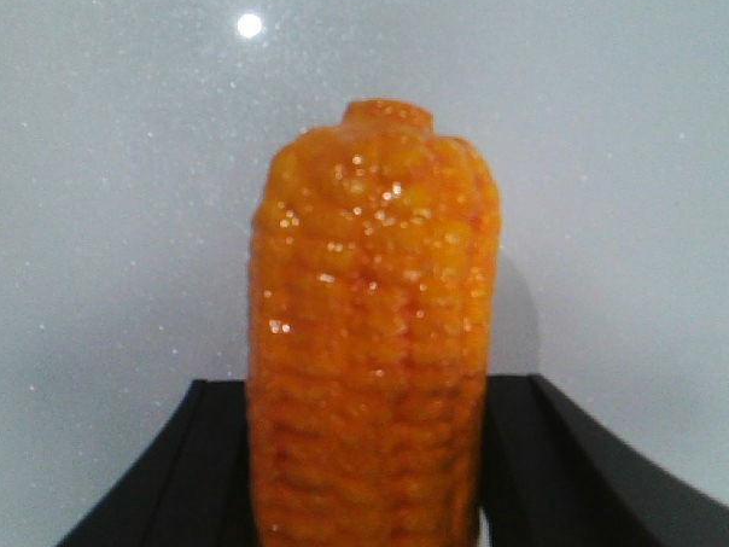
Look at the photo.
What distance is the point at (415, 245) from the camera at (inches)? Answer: 3.5in.
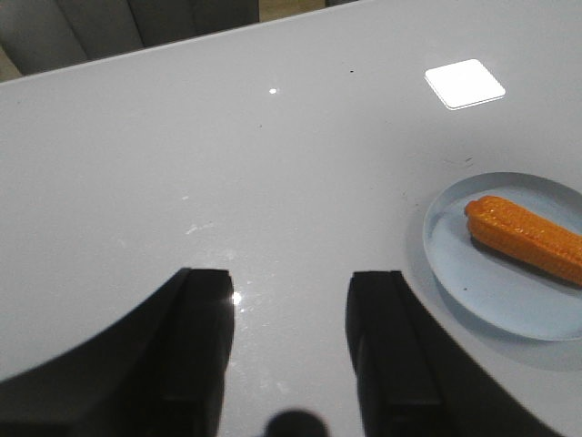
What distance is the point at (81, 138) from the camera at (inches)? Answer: 24.1in.
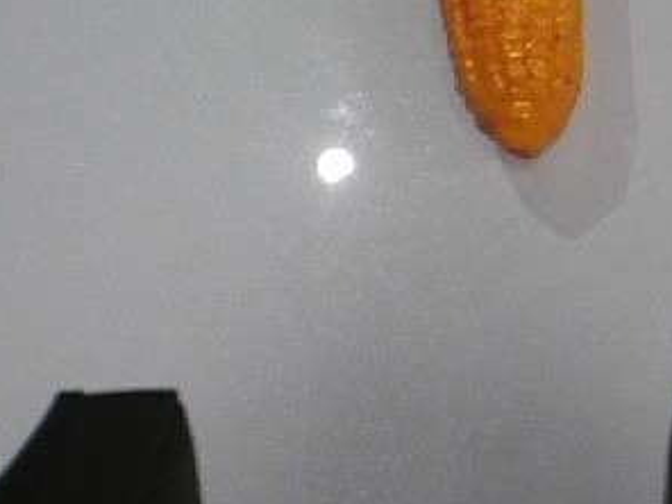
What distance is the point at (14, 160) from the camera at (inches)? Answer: 14.8in.
